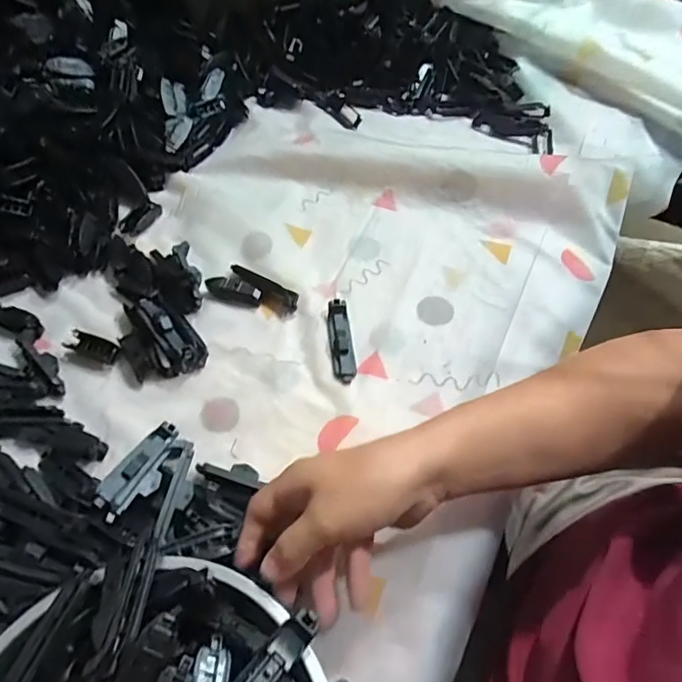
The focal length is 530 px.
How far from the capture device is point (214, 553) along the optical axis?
331 mm

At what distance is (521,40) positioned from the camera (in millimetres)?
582

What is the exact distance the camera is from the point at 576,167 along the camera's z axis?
49.3cm

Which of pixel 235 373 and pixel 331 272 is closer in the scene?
pixel 235 373

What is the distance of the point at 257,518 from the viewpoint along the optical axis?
1.064 feet

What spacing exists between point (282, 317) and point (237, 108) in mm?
289

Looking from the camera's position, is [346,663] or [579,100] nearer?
[346,663]

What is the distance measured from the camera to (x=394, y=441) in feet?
1.004

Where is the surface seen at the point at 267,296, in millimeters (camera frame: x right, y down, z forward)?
(-67, -40, 476)

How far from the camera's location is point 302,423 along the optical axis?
413 mm

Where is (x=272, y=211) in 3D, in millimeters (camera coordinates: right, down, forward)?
(-68, -130, 528)

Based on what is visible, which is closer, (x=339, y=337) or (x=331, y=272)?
(x=339, y=337)

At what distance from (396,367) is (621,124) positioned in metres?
0.385

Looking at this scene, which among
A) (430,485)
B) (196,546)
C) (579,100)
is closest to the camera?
(430,485)

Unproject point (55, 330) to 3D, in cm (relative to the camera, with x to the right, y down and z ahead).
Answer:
(-25.3, -0.9, 46.7)

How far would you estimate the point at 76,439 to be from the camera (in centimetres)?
40.0

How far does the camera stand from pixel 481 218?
1.659 ft

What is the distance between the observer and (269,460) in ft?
1.290

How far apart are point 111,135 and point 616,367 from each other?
0.520m

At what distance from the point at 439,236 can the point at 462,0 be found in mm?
304

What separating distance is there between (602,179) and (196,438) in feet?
1.405

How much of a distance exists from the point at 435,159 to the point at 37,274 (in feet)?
1.302

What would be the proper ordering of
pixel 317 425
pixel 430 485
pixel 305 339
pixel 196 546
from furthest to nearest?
pixel 305 339, pixel 317 425, pixel 196 546, pixel 430 485
